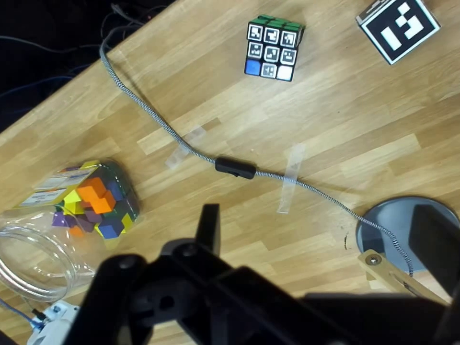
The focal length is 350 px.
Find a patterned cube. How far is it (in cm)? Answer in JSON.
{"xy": [273, 34], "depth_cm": 36.8}
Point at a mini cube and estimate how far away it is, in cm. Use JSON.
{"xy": [397, 22], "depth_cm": 34.4}
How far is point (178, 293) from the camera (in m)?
0.114
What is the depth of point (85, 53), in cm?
120.7
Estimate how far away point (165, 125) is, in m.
0.505
